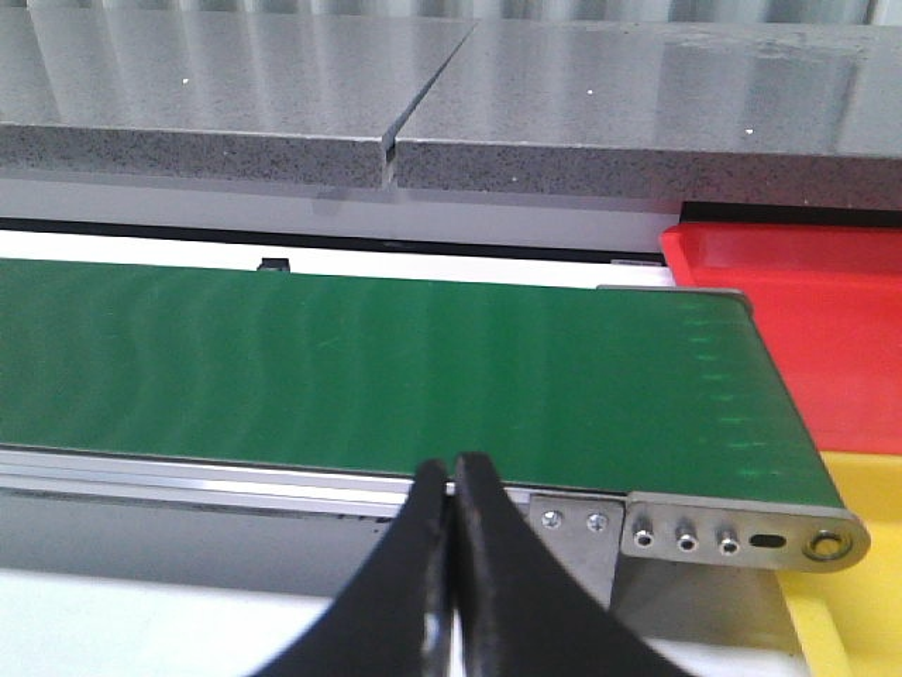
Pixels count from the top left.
Prompt: What's the left-right separation from the fingertips to the yellow plastic tray near (847,612)?
Response: Something like 0.161 metres to the right.

Prompt: How far does the camera sit from the yellow plastic tray near (847,612)?
Response: Estimated at 0.287 metres.

Prompt: Operator here: in the gripper camera, should I jog up or down to aim at the yellow plastic tray near (847,612)?
Response: Down.

